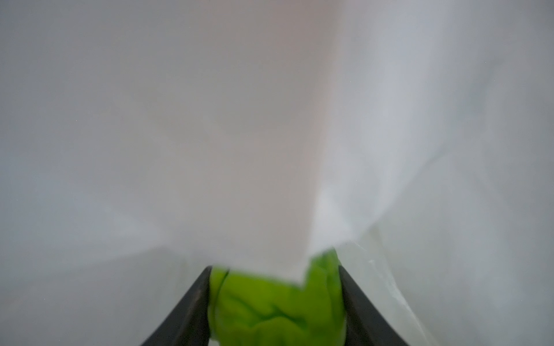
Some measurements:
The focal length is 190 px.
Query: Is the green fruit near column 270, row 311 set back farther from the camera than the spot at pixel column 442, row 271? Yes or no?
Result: No.
